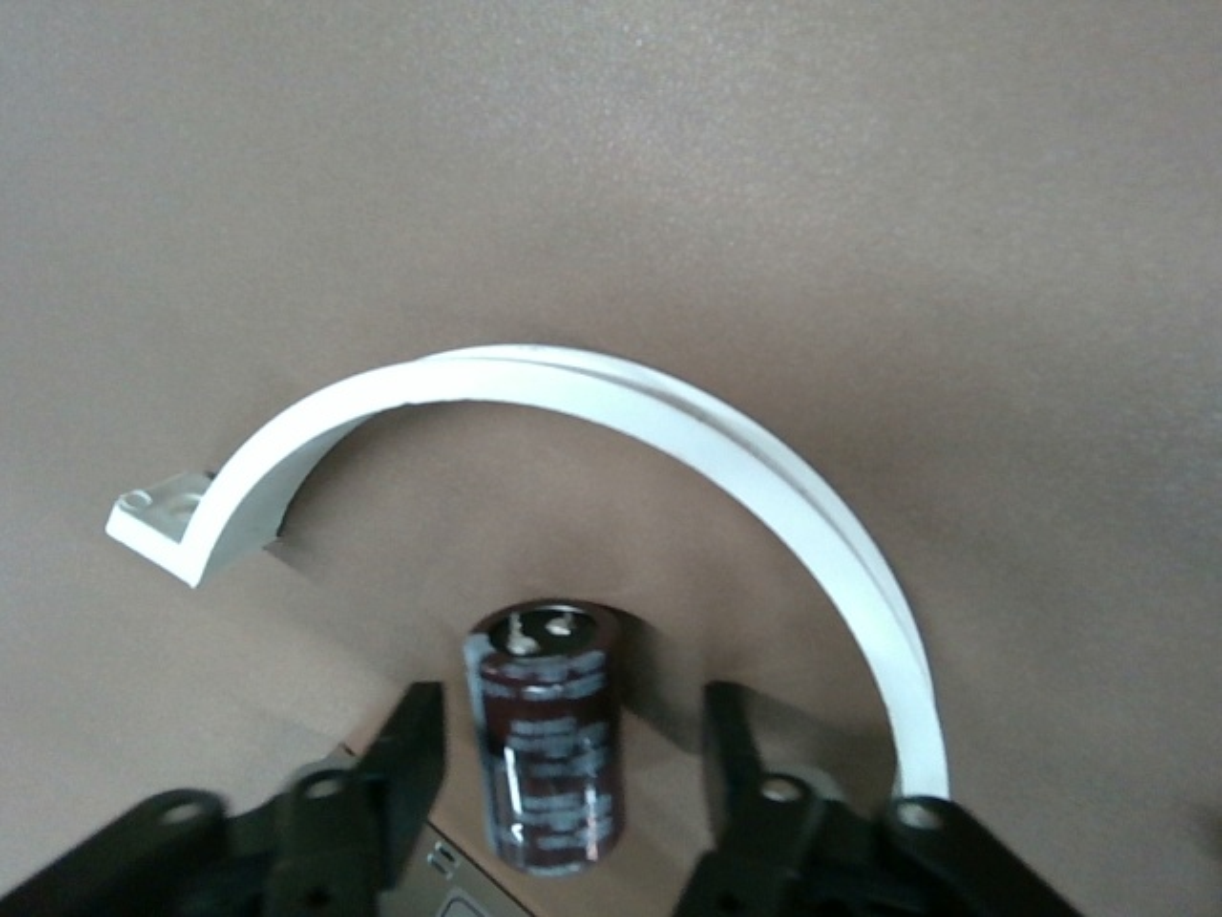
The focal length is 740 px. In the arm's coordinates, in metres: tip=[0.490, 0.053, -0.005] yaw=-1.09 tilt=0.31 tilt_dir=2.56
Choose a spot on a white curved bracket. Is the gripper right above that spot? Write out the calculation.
White curved bracket: at (573, 390)
Where the gripper would land: (570, 746)
Offset right in the image: about 0.012 m
Offset up in the image: about 0.083 m
Image right, in the arm's axes = (cos(yaw), sin(yaw)) = (cos(-1.09), sin(-1.09)) = (0.462, -0.887)
Image up, in the arm's axes = (-sin(yaw), cos(yaw)) = (0.887, 0.462)
Move = offset right * image right + offset up * image up = 0.012 * (0.462, -0.887) + 0.083 * (0.887, 0.462) = (0.079, 0.028) m
New position = tip + move = (0.490, 0.053) + (0.079, 0.028) = (0.569, 0.081) m
Length of the move = sqrt(0.079^2 + 0.028^2) = 0.084 m
Lined up (within 0.02 m)? 0.084 >= 0.02, so no
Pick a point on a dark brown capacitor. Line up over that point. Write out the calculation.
Dark brown capacitor: at (545, 736)
Where the gripper would land: (570, 746)
Offset right in the image: about 0.005 m (as if seen from straight overhead; perspective puts the point's pixel left of the landing spot)
Offset up in the image: about 0.021 m
Image right, in the arm's axes = (cos(yaw), sin(yaw)) = (cos(-1.09), sin(-1.09)) = (0.462, -0.887)
Image up, in the arm's axes = (-sin(yaw), cos(yaw)) = (0.887, 0.462)
Move = offset right * image right + offset up * image up = 0.005 * (0.462, -0.887) + 0.021 * (0.887, 0.462) = (0.021, 0.005) m
New position = tip + move = (0.490, 0.053) + (0.021, 0.005) = (0.511, 0.058) m
Length of the move = sqrt(0.021^2 + 0.005^2) = 0.022 m
Lined up before moving (within 0.02 m)? 0.022 >= 0.02, so no
